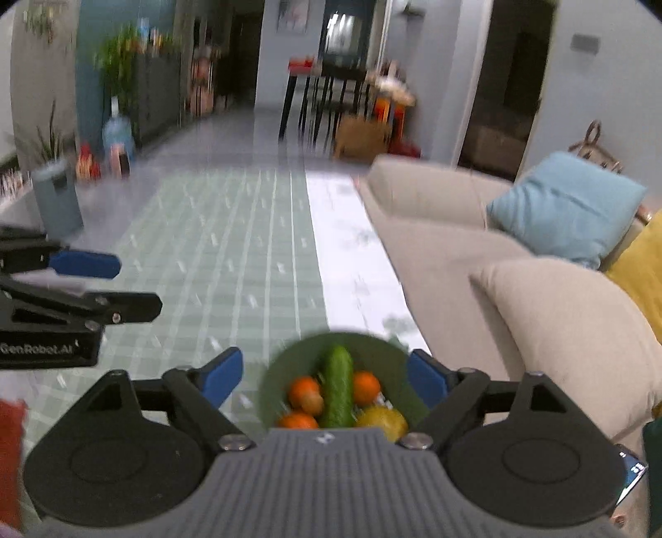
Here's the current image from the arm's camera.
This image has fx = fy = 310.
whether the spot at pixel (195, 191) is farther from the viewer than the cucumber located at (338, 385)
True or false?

True.

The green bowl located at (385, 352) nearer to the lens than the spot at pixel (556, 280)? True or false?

True.

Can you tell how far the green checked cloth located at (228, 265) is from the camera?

57.8 cm.

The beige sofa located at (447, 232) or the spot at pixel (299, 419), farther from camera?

The beige sofa located at (447, 232).

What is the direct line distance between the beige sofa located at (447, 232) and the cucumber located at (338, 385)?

60.3 cm.

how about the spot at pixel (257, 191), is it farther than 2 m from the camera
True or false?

False.

